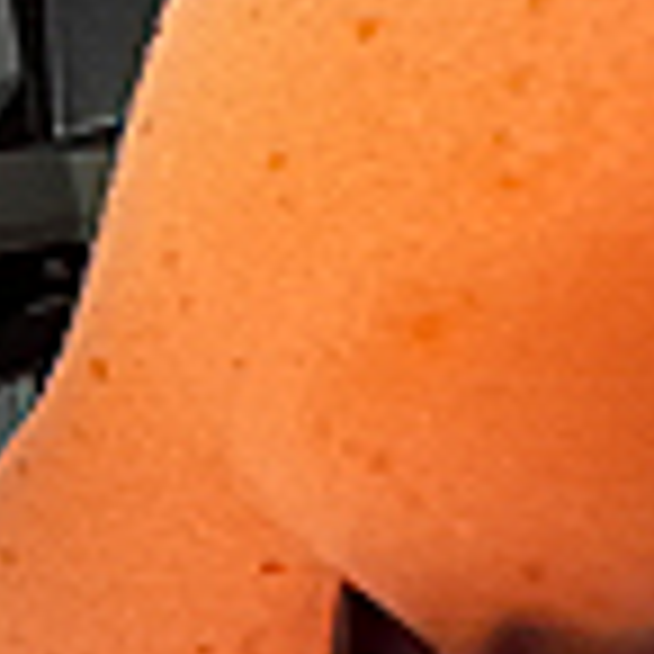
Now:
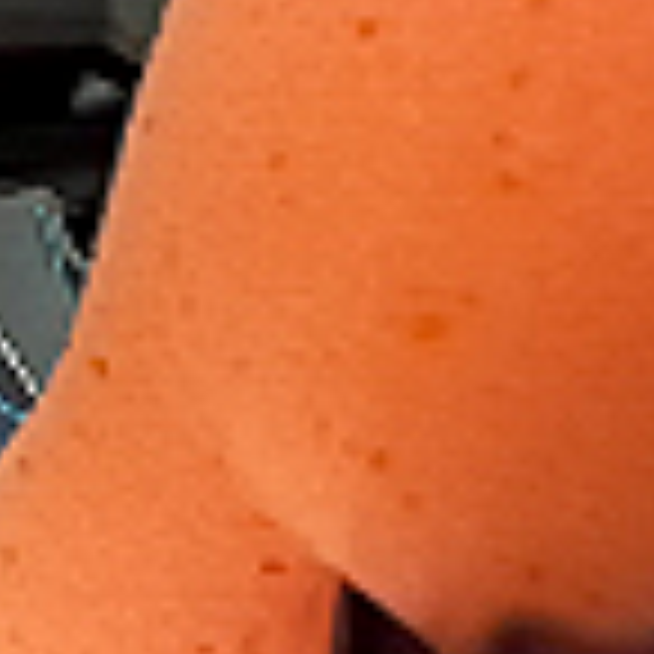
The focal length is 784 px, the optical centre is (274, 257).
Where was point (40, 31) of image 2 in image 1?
[8, 237]
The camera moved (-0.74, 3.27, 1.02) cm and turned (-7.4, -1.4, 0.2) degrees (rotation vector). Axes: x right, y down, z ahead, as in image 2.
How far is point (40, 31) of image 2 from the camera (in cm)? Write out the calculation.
In image 1: (8, 237)
Lens distortion: small
Corrected for the turn = (8, 237) rotated by (7.4, 1.4, -0.2) degrees = (26, 136)
Disparity in y = 136 - 31 = 105 px
Pixels from centre = 136 - 257 = -121 px
Depth = (focal length · move down - pixels from centre · move ahead) / disparity = (784 · 3.27 - (-121) · 1.02) / 105 = (2563.68 - (-123.42)) / 105 = 2687.1 / 105 = 25.6 cm
